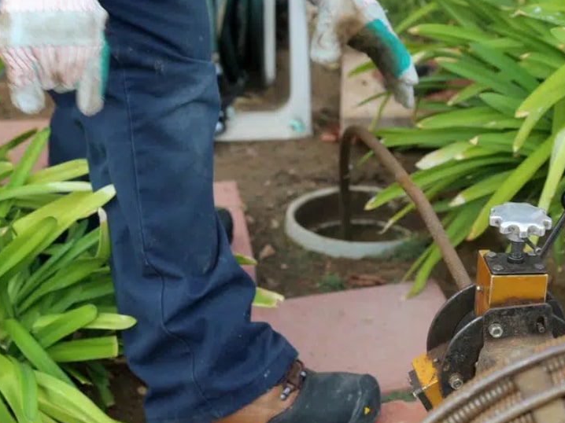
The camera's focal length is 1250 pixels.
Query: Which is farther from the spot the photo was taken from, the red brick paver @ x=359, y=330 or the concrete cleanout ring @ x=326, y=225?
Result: The concrete cleanout ring.
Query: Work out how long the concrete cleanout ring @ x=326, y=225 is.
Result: 0.26 meters.
